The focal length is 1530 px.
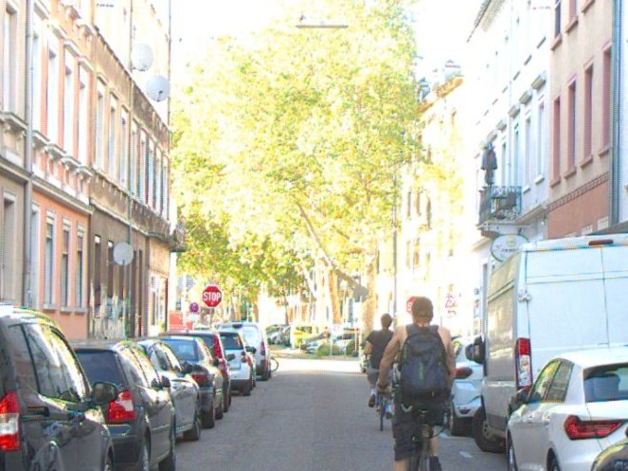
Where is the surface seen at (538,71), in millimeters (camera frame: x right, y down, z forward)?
(6125, -4259, 41927)

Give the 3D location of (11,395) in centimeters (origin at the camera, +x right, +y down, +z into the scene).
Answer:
(-181, 92, 920)

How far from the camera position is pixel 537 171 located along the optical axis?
41.9 metres

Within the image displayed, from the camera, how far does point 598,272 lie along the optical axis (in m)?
16.4

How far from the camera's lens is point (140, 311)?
5167 cm

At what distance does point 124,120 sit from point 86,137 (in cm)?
734

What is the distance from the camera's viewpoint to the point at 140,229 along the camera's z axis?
5021cm

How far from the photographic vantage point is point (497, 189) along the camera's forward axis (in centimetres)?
5148

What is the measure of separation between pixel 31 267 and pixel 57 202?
12.8 ft

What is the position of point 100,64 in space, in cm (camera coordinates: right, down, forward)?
(-571, -434, 4150)

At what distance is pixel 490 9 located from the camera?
2060 inches

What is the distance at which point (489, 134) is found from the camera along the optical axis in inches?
2069

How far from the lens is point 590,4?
111ft

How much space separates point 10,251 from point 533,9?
19.9 metres

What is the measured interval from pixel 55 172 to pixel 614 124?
12463 millimetres

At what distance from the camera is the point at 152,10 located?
53.6 metres

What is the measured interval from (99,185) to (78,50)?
18.1ft
